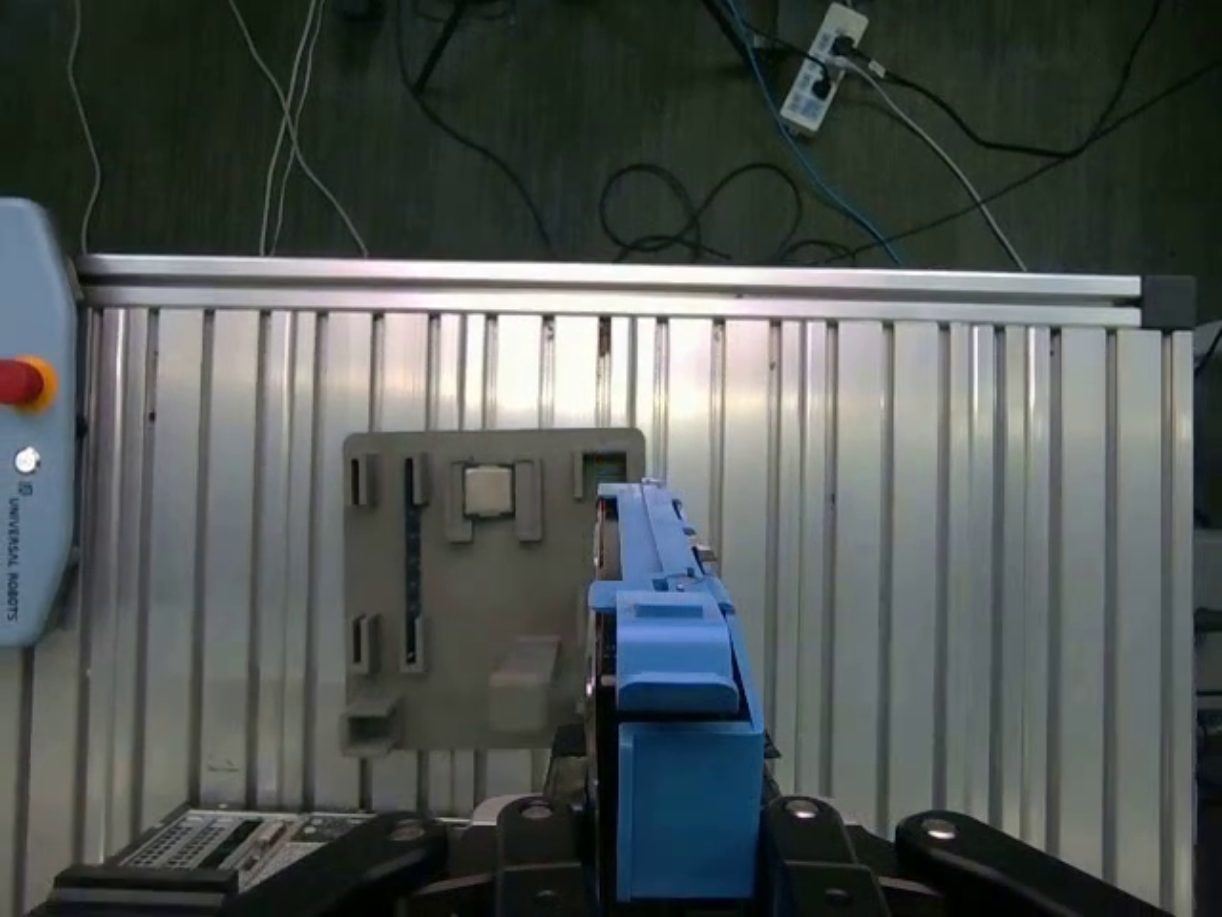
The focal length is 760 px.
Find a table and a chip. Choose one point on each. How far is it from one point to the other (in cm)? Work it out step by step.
Table: pixel (917, 575), depth ~ 52.8 cm
Chip: pixel (491, 490), depth ~ 51.2 cm
Offset across the image ~ 30.1 cm
Depth offset = 52.8 - 51.2 = 1.6 cm
Total distance = sqrt(offset across the image**2 + depth offset**2) = sqrt(30.1**2 + 1.6**2) = 30.1 cm
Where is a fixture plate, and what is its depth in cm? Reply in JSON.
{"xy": [411, 633], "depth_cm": 50.2}
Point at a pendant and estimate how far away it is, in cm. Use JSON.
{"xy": [29, 480], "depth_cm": 49.2}
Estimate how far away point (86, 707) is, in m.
0.53
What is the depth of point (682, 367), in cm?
53.3
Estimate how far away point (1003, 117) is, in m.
1.40
